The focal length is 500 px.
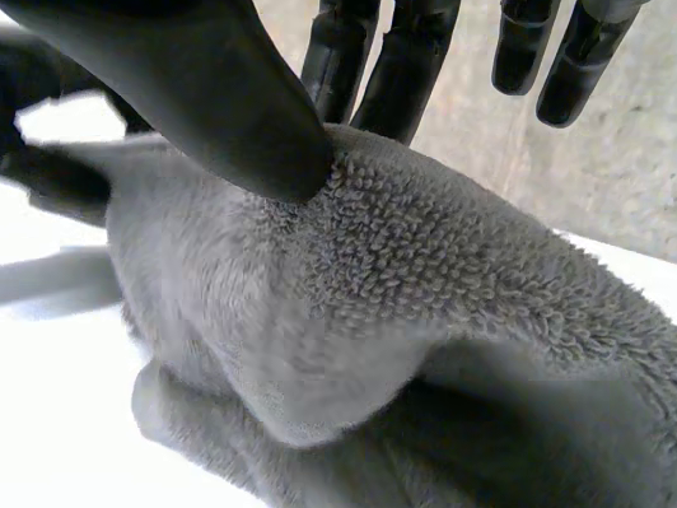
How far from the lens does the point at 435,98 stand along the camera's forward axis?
2.378 feet

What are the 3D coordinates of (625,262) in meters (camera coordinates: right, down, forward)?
(0.332, 0.010, 0.564)

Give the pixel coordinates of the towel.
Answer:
(378, 302)

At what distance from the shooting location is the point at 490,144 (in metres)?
0.688

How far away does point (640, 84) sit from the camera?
1.836 feet

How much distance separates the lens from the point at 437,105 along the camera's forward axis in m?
0.726

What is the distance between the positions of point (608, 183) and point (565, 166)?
0.188ft

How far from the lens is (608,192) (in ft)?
1.989

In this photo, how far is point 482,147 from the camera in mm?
696

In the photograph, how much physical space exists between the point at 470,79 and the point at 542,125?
0.122 metres

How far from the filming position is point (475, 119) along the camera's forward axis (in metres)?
0.694

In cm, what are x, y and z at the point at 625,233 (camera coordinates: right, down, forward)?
(35.7, -2.5, 60.4)

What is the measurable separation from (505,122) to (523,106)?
3.2cm

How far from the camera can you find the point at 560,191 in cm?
64.3
